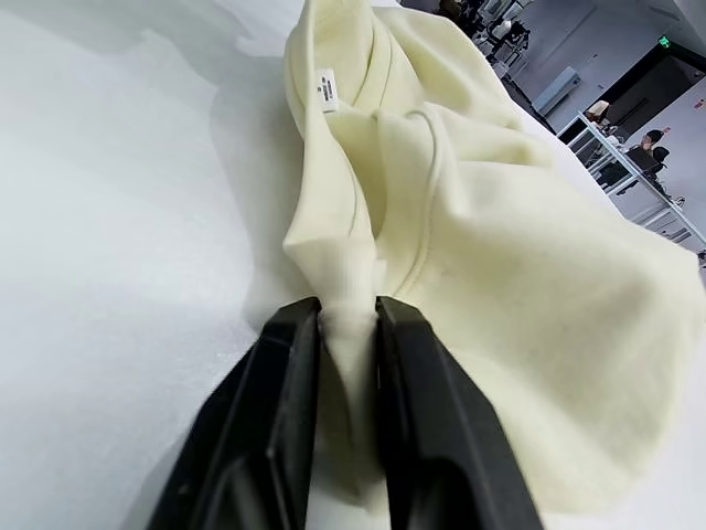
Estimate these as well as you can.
**From where the camera sits, does point x=417, y=32 lie nearer than the small white label at pixel x=327, y=89? (Y/N)**
N

**Where along the depth axis is point x=248, y=347, counting from the camera? (in cm) Number only.**
8.2

**When you look at this picture and think about how far things are from the camera, which would you say is nearer, point x=277, y=311 or point x=552, y=266?**
point x=277, y=311

**Distance of point x=148, y=286 from the lens? (in cm) Number only.**
7.9

**nearer the camera? point x=464, y=187 or point x=162, y=447**
point x=162, y=447

**What's the as-the-crow-flies distance from point x=552, y=266 to the small white label at pixel x=327, y=89? (in cm) Number only.**
11.0

**If you stretched a string from point x=248, y=347 straight to point x=162, y=447, how long would it be? (in cm) Number only.**
2.6

